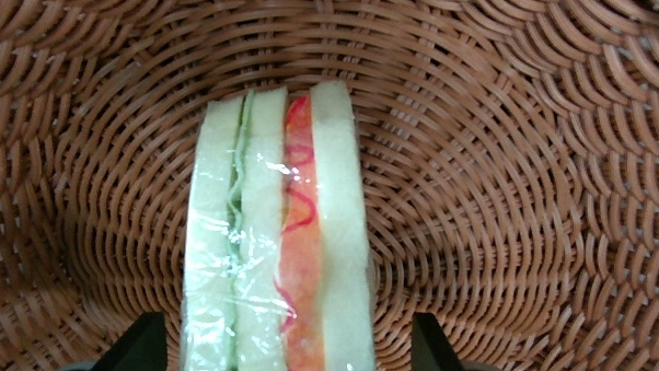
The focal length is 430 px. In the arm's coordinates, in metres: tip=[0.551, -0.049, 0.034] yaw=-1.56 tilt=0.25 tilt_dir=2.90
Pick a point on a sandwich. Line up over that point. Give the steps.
Sandwich: pixel (281, 278)
Going straight down, the gripper lands at: (298, 285)
Error right in the image ≈ 0.005 m (measured in the arm's xy plane; from this camera angle, the point appears left of the landing spot)
Error up in the image ≈ 0.048 m
Image right, in the arm's axes = (cos(yaw), sin(yaw)) = (cos(-1.56), sin(-1.56)) = (0.011, -1.000)
Image up, in the arm's axes = (-sin(yaw), cos(yaw)) = (1.000, 0.011)
Move = error right · image right + error up · image up = 0.005 · (0.011, -1.000) + 0.048 · (1.000, 0.011) = (0.048, -0.004) m
New position = tip + move = (0.551, -0.049) + (0.048, -0.004) = (0.599, -0.053) m
Distance to move = √(0.048² + (-0.004)²) = 0.048 m
Lined up to begin with (within 0.02 m)? 0.048 ≥ 0.02, so no
